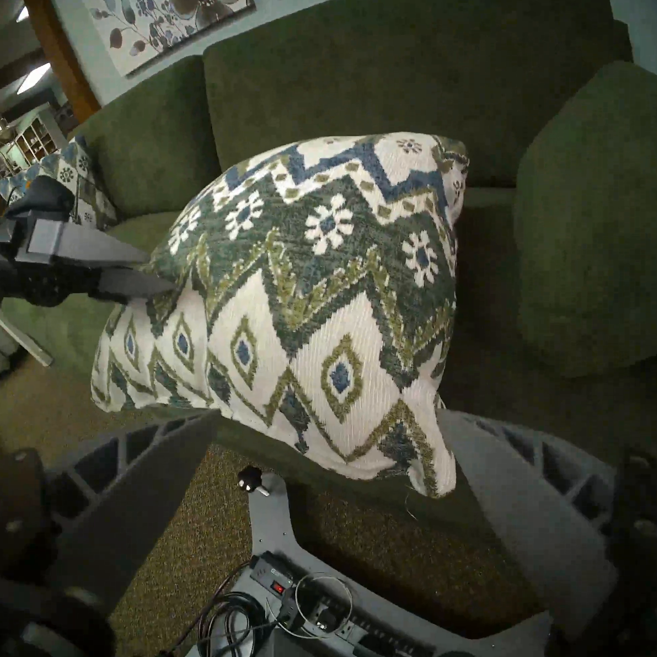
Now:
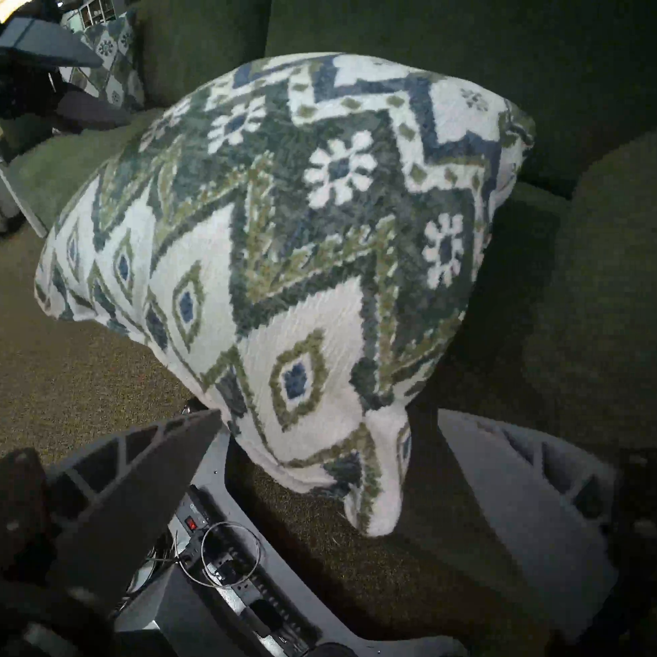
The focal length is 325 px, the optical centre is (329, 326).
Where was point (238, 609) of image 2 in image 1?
[348, 652]
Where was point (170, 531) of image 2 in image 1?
[258, 600]
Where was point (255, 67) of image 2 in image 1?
[240, 170]
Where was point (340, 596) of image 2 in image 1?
[439, 612]
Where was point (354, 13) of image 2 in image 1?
[284, 92]
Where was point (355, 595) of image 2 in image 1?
[453, 605]
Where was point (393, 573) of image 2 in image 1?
[481, 573]
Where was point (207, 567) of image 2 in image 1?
[307, 621]
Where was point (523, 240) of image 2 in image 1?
[487, 238]
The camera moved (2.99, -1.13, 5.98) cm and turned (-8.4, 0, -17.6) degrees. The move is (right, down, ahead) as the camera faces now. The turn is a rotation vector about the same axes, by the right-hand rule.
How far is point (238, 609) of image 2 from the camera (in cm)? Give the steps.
In image 1: (348, 652)
Lens distortion: too large to triangulate
Depth by eye ~ 49.3 cm
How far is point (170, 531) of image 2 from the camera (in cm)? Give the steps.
In image 1: (258, 600)
Lens distortion: too large to triangulate
Depth by eye ~ 59.7 cm
